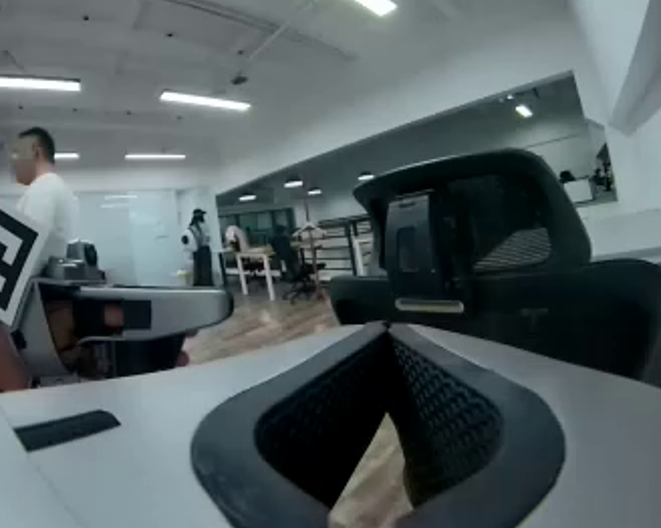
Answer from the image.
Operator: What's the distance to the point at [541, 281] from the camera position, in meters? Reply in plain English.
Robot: That's 0.29 m.
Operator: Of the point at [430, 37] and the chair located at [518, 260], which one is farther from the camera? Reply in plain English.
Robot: The more distant is the point at [430, 37].
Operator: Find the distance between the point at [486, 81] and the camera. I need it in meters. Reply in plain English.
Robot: 2.64 m, roughly.
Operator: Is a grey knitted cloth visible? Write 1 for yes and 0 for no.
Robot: 0
